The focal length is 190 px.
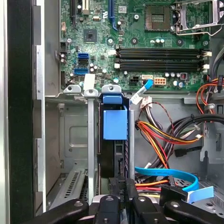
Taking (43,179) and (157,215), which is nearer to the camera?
(157,215)

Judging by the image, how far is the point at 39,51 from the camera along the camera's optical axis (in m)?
0.154

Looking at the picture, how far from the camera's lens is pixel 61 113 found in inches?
12.62

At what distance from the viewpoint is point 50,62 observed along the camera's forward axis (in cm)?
26.0

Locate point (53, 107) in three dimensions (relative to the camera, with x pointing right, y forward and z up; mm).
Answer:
(-87, 277, 7)

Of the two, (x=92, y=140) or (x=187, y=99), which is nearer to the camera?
(x=92, y=140)

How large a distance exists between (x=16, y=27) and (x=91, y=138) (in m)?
0.110

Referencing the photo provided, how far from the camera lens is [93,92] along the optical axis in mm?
166

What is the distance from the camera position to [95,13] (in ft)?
1.003

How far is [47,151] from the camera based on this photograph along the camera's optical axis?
0.247 meters

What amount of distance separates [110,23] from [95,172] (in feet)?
0.800

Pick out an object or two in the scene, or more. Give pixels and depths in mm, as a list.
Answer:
- disk (114, 123): 167 mm

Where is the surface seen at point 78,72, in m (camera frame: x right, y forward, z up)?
(-0.054, 0.301, 0.063)

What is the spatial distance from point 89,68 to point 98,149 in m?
0.170

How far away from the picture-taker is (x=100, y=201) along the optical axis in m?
0.108

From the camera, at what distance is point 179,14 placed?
308 mm

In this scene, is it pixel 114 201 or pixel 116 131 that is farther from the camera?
pixel 116 131

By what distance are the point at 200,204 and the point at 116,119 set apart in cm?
17.0
